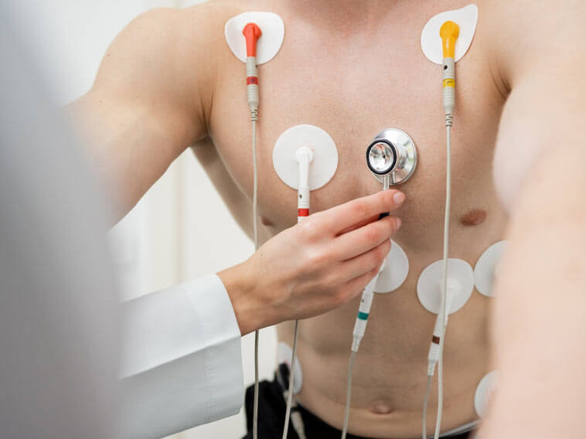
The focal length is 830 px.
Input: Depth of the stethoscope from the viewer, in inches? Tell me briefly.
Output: Somewhere near 30.1 inches.
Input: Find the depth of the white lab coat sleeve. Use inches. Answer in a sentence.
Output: Its depth is about 29.6 inches.
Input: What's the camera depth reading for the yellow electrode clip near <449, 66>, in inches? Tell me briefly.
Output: Maybe 29.7 inches.
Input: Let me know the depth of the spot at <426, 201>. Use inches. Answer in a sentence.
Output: I'd say 31.3 inches.
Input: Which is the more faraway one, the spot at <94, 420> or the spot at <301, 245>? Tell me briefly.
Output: The spot at <301, 245>, I'd say.
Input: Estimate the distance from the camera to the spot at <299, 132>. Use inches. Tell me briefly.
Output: Maybe 32.2 inches.
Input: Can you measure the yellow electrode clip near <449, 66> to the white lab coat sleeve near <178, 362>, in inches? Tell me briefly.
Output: Best guess: 14.4 inches.
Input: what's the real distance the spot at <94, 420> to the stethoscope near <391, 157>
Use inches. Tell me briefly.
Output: Somewhere around 17.3 inches.
